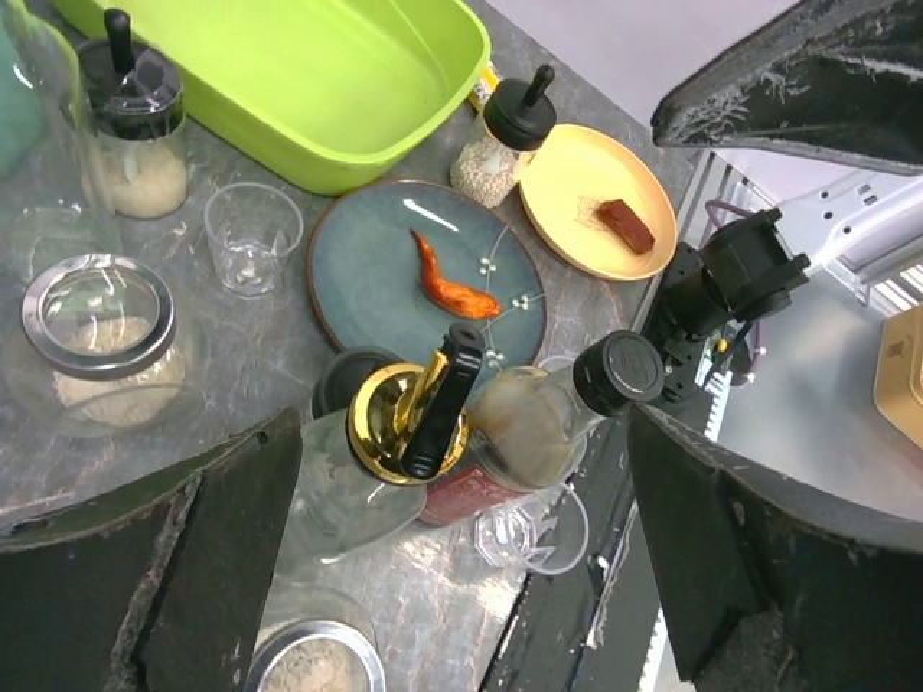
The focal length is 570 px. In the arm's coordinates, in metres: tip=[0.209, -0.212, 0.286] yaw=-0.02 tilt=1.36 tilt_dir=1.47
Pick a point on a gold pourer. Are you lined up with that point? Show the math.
Gold pourer: pixel (408, 428)
Going straight down, the gripper lands at: (461, 421)
Gap right in the picture ≈ -0.013 m
Gap up in the picture ≈ -0.002 m
Picture right, in the arm's axes = (cos(yaw), sin(yaw)) = (cos(-0.02), sin(-0.02)) = (1.000, -0.020)
Picture up, in the arm's axes = (-sin(yaw), cos(yaw)) = (0.020, 1.000)
Move = gap right × picture right + gap up × picture up = -0.013 × (1.000, -0.020) + (-0.002) × (0.020, 1.000) = (-0.013, -0.002) m
Target = tip + move = (0.209, -0.212) + (-0.013, -0.002) = (0.196, -0.214) m
Length of the move = √((-0.013)² + (-0.002)²) = 0.013 m
Lined up (within 0.02 m)? 0.013 < 0.02, so yes
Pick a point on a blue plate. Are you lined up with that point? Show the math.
Blue plate: pixel (364, 260)
Going straight down, the gripper lands at: (461, 421)
Gap right in the picture ≈ 0.006 m, ignoring height (the point only appears left of the landing spot because of the viewpoint)
Gap up in the picture ≈ 0.234 m
Picture right, in the arm's axes = (cos(yaw), sin(yaw)) = (cos(-0.02), sin(-0.02)) = (1.000, -0.020)
Picture up, in the arm's axes = (-sin(yaw), cos(yaw)) = (0.020, 1.000)
Move = gap right × picture right + gap up × picture up = 0.006 × (1.000, -0.020) + 0.234 × (0.020, 1.000) = (0.011, 0.234) m
Target = tip + move = (0.209, -0.212) + (0.011, 0.234) = (0.220, 0.022) m
Length of the move = √(0.011² + 0.234²) = 0.234 m
Lined up (within 0.02 m)? 0.234 ≥ 0.02, so no
